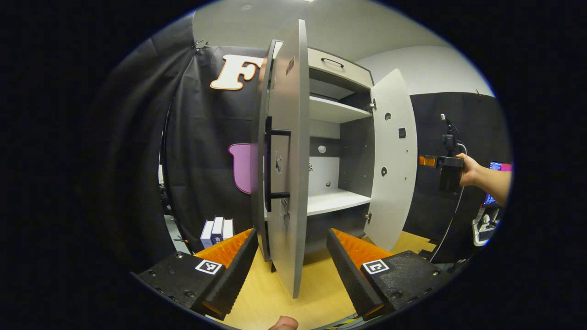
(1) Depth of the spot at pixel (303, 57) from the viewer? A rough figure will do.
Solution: About 6 in
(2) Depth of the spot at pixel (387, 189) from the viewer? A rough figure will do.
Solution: About 20 in
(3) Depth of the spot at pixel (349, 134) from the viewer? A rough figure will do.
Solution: About 29 in
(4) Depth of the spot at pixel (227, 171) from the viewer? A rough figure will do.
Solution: About 26 in
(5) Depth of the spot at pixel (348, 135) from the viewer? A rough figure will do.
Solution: About 30 in
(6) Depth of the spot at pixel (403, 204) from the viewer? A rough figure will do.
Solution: About 16 in
